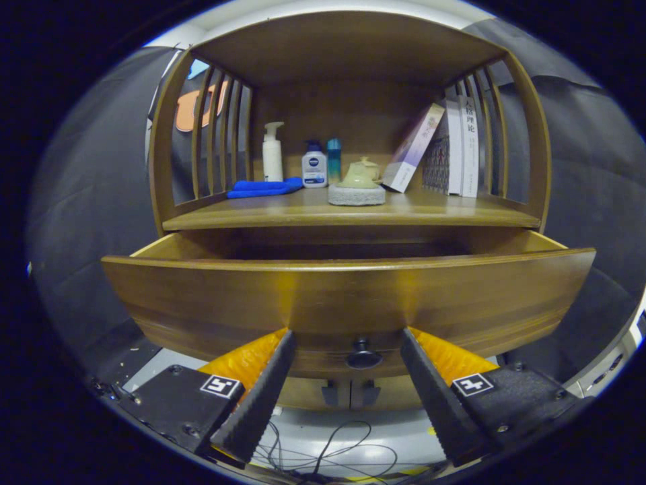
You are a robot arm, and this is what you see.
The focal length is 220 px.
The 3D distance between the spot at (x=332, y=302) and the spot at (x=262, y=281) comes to 4.4 centimetres.
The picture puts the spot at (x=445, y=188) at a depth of 37.1 centimetres.
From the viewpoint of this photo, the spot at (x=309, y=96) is 45.2 centimetres away.
